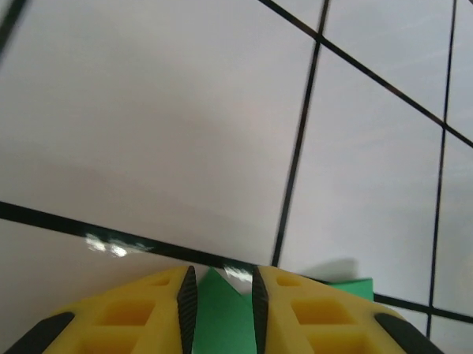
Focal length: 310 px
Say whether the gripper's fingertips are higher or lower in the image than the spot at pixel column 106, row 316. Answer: higher
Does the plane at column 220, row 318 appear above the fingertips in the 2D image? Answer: no
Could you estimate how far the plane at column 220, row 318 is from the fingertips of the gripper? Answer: 16 millimeters
